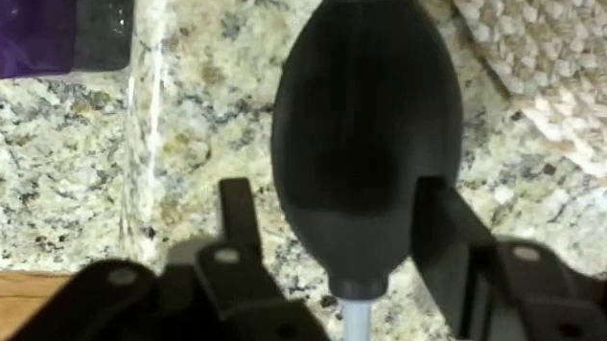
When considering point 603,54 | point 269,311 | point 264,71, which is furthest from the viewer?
point 603,54

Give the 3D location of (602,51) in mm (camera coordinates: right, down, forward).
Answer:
(105, -43, 265)

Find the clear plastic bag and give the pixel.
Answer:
(8, 5)

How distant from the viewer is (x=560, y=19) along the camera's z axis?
10.12 inches

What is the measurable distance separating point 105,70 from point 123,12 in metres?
0.028

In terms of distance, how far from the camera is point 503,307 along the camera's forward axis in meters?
0.123

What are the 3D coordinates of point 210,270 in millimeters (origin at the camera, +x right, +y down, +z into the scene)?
(-16, 18, 123)

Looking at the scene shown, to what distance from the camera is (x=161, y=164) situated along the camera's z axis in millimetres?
244

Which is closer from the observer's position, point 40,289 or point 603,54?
point 603,54

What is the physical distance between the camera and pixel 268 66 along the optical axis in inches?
9.52

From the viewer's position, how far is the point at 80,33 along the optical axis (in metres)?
0.301

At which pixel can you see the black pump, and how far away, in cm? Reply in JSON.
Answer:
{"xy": [367, 108], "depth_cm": 18.3}

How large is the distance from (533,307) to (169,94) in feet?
0.515

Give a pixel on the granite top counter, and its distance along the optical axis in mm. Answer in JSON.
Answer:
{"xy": [199, 127], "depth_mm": 243}

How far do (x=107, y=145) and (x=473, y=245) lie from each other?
0.254 meters

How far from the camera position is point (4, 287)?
4.210ft

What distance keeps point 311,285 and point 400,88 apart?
0.378ft

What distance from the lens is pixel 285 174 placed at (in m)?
0.195

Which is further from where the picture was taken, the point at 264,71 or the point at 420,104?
the point at 264,71

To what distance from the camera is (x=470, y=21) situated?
0.821ft
